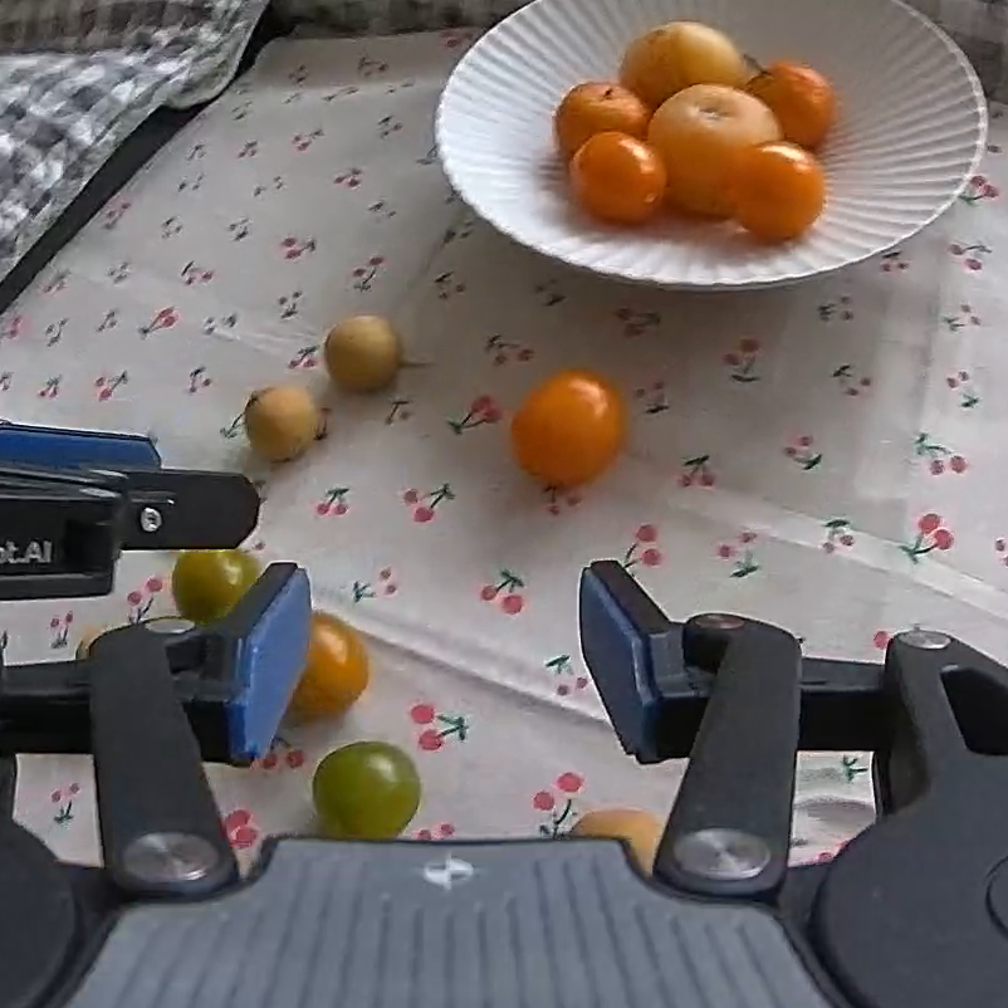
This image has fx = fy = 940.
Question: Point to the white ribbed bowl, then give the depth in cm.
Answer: column 916, row 102, 31.8 cm

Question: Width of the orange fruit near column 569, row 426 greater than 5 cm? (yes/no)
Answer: No.

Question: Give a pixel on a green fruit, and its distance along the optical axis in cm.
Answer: column 366, row 787, 22.0 cm

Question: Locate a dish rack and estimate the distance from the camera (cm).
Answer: Not in view.

